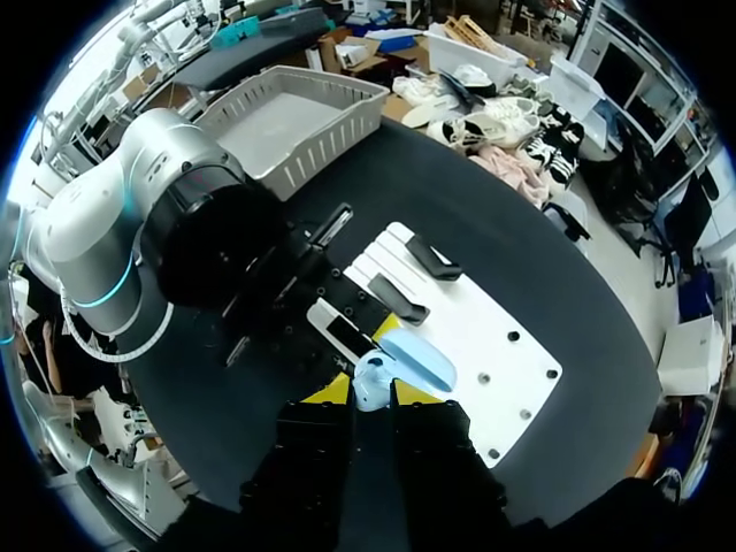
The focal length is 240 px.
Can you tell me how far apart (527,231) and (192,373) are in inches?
20.52

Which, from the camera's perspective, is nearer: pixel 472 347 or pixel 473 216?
pixel 472 347

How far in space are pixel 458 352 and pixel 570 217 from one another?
1.303 m

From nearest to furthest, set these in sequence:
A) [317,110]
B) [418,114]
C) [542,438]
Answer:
1. [542,438]
2. [317,110]
3. [418,114]

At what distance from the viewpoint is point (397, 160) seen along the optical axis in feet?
1.086

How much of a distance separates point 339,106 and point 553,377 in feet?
1.853

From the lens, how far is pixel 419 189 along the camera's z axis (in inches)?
12.36

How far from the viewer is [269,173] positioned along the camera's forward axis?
0.247 meters

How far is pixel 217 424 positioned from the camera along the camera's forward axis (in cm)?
24.3

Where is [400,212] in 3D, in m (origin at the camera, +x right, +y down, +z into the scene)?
(0.036, -0.100, 0.305)

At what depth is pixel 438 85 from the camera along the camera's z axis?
2.099 ft

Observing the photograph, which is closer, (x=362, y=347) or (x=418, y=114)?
(x=362, y=347)

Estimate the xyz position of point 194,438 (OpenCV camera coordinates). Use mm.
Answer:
(-266, 224, 236)

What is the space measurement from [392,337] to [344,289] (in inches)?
1.66

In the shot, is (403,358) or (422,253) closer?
(403,358)

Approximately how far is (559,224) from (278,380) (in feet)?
3.997

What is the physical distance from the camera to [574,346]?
244 mm

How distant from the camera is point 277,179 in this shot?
0.272 meters

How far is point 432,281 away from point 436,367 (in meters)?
0.168

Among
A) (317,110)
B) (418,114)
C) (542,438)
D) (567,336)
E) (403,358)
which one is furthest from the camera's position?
(418,114)

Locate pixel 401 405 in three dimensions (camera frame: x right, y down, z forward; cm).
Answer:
(1.1, 4.6, 8.7)

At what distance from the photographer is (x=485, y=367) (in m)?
0.243

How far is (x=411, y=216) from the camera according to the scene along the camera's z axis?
30.2 cm
